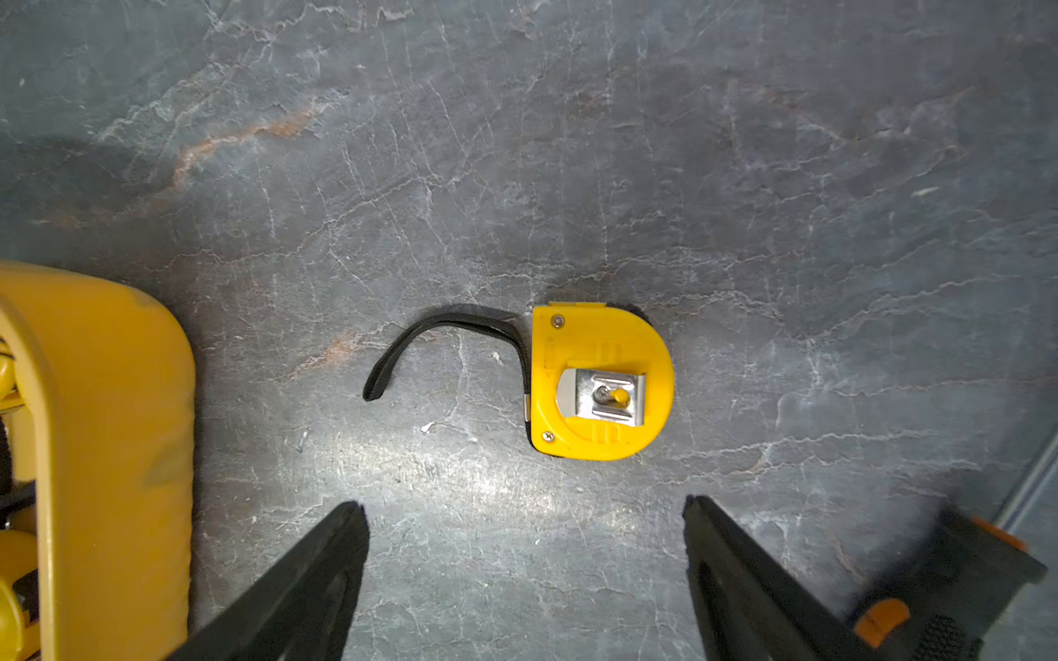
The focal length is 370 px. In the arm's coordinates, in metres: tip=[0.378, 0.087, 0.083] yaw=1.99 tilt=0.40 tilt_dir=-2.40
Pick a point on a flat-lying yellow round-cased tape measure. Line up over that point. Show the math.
Flat-lying yellow round-cased tape measure: pixel (597, 375)
Spot straight below the gripper: (542, 446)
Error right in the image ≈ 0.020 m
Error up in the image ≈ 0.028 m
Image right, in the arm's axes = (cos(yaw), sin(yaw)) = (cos(1.99), sin(1.99)) = (-0.407, 0.913)
Image up, in the arm's axes = (-sin(yaw), cos(yaw)) = (-0.913, -0.407)
Move = error right × image right + error up × image up = 0.020 × (-0.407, 0.913) + 0.028 × (-0.913, -0.407) = (-0.034, 0.007) m
Target = tip + move = (0.378, 0.087) + (-0.034, 0.007) = (0.344, 0.094) m
Length of the move = √((-0.034)² + 0.007²) = 0.035 m
Lined up to begin with (within 0.02 m)? 0.035 ≥ 0.02, so no
